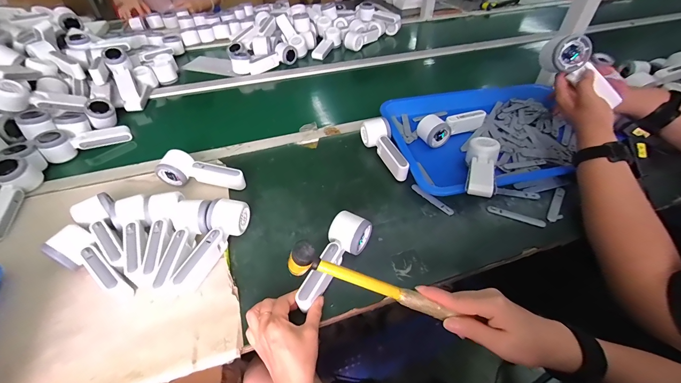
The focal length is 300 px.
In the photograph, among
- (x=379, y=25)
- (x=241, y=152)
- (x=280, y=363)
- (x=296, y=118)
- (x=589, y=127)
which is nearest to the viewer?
(x=280, y=363)

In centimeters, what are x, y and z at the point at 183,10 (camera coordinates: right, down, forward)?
(-71.0, -81.3, 134.3)

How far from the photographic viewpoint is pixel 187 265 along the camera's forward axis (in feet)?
1.427

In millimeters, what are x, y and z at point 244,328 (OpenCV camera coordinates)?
(-133, 190, 413)

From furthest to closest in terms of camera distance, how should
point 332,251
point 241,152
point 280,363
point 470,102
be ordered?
point 470,102, point 241,152, point 332,251, point 280,363

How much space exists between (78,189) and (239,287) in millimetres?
413

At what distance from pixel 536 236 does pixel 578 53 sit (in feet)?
1.050

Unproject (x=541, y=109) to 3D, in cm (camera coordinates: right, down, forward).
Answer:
(51.3, -20.9, 76.0)

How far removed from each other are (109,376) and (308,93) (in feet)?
6.281

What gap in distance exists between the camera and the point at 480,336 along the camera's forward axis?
0.310 metres

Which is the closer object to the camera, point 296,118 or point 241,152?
point 241,152

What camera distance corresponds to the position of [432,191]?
22.03 inches

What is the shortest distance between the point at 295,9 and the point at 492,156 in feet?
3.196

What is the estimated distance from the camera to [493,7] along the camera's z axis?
1.433 metres

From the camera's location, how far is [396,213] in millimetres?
557

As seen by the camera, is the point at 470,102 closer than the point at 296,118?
Yes

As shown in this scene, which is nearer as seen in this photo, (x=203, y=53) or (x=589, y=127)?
(x=589, y=127)

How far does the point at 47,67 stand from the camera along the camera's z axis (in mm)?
768

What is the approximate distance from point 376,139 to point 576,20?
0.621 meters

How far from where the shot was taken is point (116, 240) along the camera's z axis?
18.59 inches

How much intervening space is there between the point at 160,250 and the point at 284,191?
0.764 feet

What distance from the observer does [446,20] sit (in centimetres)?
146.4

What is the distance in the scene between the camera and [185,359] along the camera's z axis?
15.32 inches
